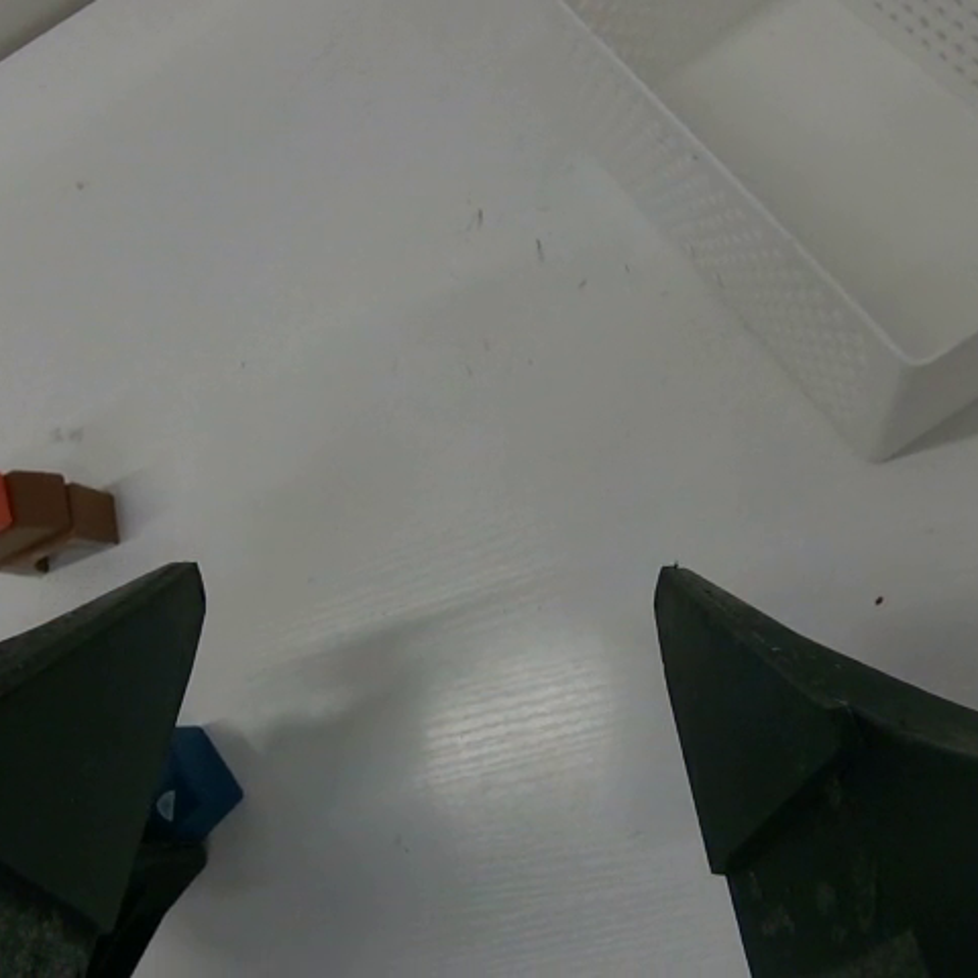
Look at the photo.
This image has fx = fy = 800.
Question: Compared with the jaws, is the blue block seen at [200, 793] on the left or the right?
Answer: left

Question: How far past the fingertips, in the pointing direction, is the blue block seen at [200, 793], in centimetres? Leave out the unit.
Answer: 3.7

